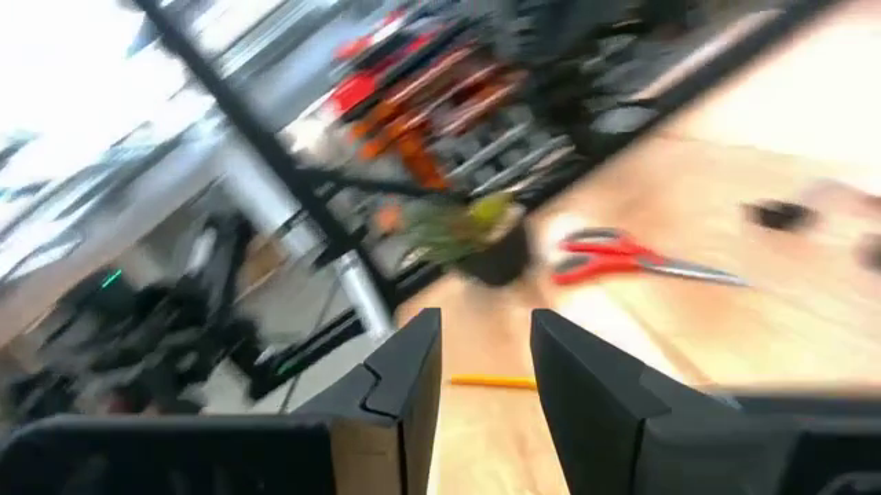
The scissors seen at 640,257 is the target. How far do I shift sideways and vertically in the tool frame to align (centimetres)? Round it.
right 16 centimetres, down 8 centimetres

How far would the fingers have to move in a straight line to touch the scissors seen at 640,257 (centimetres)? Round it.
31 centimetres

